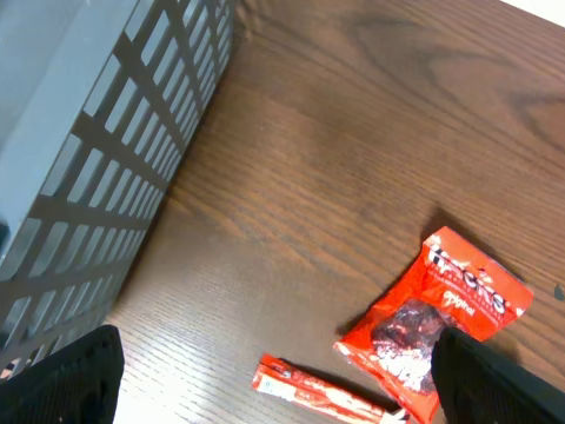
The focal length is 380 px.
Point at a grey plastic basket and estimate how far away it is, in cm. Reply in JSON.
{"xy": [95, 112], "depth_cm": 15.7}
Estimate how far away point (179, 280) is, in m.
0.374
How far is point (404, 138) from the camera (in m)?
0.396
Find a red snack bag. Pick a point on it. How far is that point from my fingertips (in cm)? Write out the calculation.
Where the fingertips would meet: pixel (271, 347), depth ≈ 9.5 cm
Red snack bag: pixel (456, 290), depth ≈ 34.8 cm
Forward = object depth - fingertip depth = 34.8 - 9.5 = 25.3 cm
Right of the fingertips ≈ 16.6 cm
Down from the fingertips ≈ 3.8 cm
Distance = √(forward² + right² + down²) = √(25.3² + 16.6² + 3.8²) = 30.5 cm
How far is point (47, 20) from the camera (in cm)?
38.5
